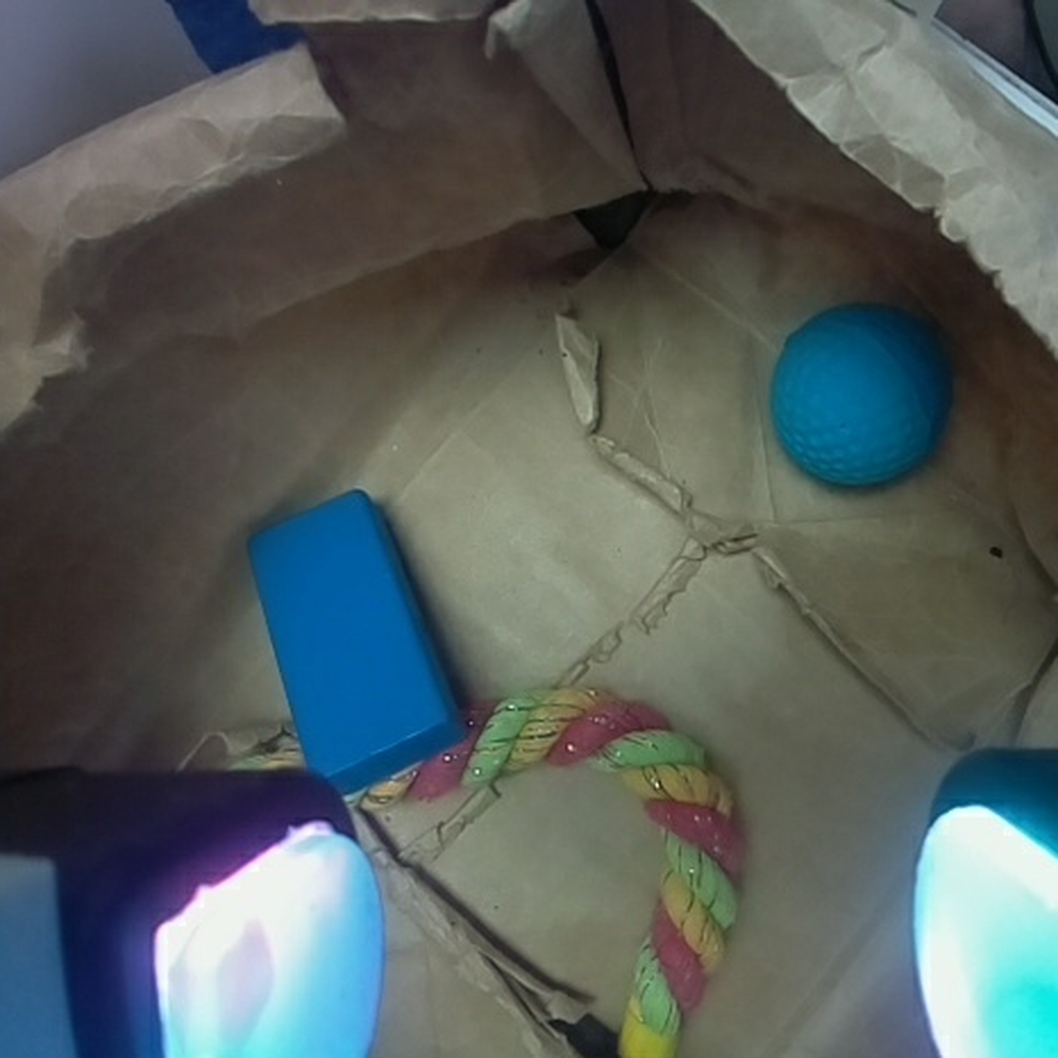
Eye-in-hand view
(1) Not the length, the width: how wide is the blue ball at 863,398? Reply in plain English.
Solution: The blue ball at 863,398 has a width of 39 millimetres.
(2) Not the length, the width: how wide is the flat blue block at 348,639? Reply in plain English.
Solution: The flat blue block at 348,639 has a width of 31 millimetres.
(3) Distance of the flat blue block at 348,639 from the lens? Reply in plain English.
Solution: The flat blue block at 348,639 is at a depth of 154 millimetres.
